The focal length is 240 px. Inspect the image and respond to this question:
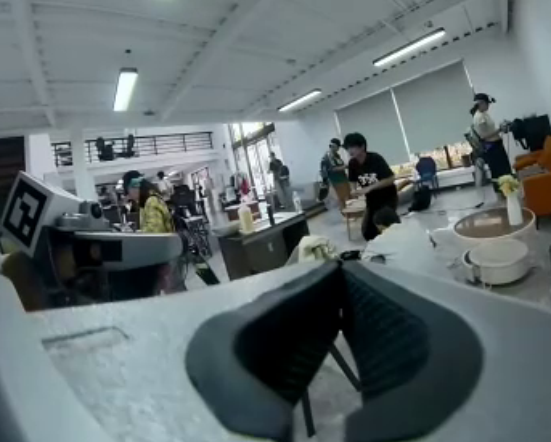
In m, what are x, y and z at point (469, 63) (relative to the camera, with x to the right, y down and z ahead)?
(3.600, -2.758, 2.892)

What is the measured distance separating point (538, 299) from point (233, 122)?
16.967ft

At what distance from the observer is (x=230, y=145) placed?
17.175 ft

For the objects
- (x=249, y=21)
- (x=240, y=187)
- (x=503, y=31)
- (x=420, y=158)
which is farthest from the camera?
(x=240, y=187)

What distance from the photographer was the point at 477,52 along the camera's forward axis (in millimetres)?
2681

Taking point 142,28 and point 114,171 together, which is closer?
point 142,28

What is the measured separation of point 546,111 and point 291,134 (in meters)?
5.00

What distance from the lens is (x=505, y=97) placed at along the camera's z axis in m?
2.67

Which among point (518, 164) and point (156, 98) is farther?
point (156, 98)

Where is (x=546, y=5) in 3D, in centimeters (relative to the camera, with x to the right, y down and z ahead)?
(223.9, -162.8, 64.0)

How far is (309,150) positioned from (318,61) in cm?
212.3

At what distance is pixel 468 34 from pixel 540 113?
206.9 centimetres

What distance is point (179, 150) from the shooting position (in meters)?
5.12

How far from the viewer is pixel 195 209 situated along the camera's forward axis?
5162 mm

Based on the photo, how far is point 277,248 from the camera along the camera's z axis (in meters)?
2.74

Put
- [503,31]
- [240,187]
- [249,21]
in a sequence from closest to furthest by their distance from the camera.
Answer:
1. [249,21]
2. [503,31]
3. [240,187]

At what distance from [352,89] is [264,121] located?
6.850ft

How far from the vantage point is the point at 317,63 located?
343.8 centimetres

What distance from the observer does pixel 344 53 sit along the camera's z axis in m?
3.02

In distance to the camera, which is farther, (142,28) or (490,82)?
(490,82)

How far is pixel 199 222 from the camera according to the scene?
194.84 inches

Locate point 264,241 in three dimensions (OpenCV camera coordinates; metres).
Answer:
(-0.111, 0.206, 2.508)

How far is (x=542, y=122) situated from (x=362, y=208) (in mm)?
3207
